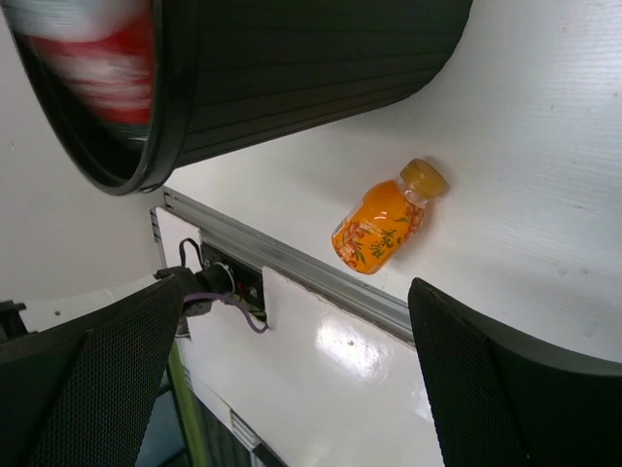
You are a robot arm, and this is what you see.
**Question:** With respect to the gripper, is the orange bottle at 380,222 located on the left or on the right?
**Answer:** right

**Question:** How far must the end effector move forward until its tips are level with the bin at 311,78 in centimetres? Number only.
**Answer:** 11.4

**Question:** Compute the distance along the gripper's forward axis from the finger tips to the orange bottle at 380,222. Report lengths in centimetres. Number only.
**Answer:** 15.4

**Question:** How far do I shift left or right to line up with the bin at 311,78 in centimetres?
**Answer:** right: 0.6

